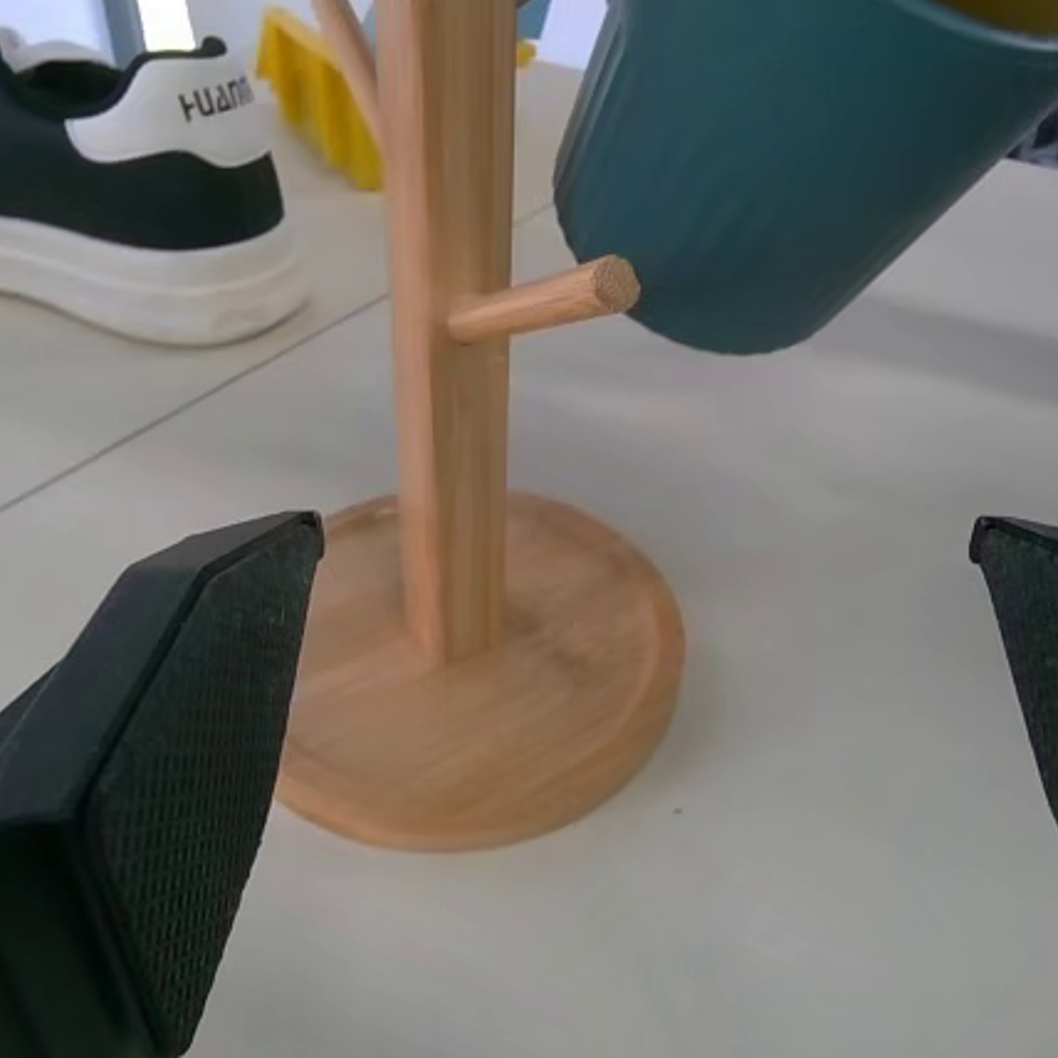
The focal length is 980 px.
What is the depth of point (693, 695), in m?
0.266
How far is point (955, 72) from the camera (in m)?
0.138
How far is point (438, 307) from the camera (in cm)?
19.6
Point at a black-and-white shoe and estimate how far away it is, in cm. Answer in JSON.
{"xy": [33, 169], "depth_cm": 36.9}
